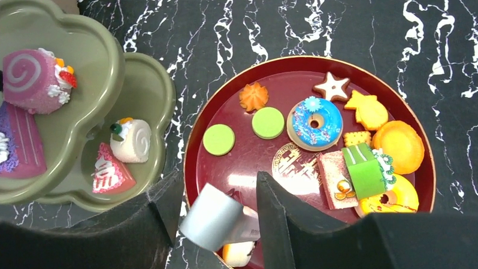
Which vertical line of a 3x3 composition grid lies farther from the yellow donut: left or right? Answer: left
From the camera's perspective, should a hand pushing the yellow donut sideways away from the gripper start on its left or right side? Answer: left
